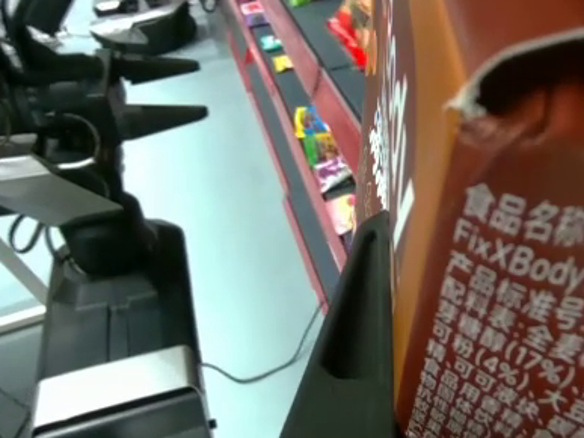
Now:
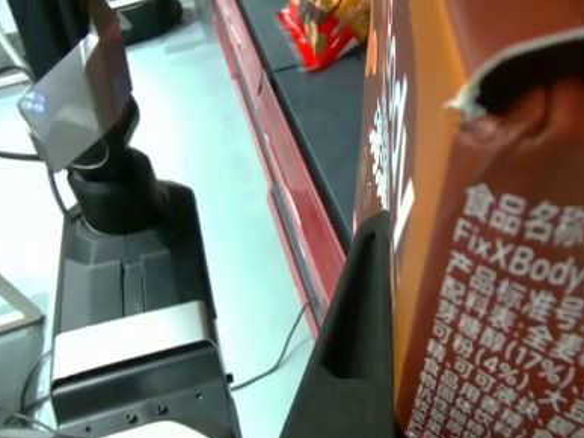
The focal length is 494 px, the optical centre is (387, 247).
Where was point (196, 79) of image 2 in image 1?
[211, 92]
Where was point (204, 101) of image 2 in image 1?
[219, 113]
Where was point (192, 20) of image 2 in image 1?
[205, 37]
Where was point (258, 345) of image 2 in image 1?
[273, 340]
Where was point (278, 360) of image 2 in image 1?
[295, 353]
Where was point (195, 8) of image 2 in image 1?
[208, 25]
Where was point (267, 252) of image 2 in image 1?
[283, 254]
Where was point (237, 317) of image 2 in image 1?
[254, 314]
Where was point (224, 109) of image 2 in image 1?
[238, 120]
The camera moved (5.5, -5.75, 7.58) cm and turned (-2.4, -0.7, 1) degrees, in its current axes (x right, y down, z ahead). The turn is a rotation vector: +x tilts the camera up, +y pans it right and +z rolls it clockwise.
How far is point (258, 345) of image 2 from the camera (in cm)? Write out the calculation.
Match in image 1: (273, 340)
Lens distortion: small
With the camera's turn undone = (273, 340) rotated by (2.4, 0.7, -1) degrees = (282, 320)
Shift in y = 320 - 345 = -25 px
Pixels from centre = 320 - 247 = 73 px
Depth = (focal length · move down - pixels from centre · move ahead) / shift = (494 · (-5.75) - 73 · 7.58) / (-25) = (-2840.5 - 553.34) / (-25) = -3393.84 / (-25) = 135.8 cm
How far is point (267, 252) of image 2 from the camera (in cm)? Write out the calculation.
Match in image 1: (283, 254)
Lens distortion: small
With the camera's turn undone = (283, 254) rotated by (2.4, 0.7, -1) degrees = (289, 235)
Shift in x = 289 - 267 = 22 px
Pixels from centre = 289 - 387 = -98 px
Depth = (focal length · move right - pixels from centre · move ahead) / shift = (494 · 5.5 - (-98) · 7.58) / 22 = (2717 - (-742.84)) / 22 = 3459.84 / 22 = 157.3 cm
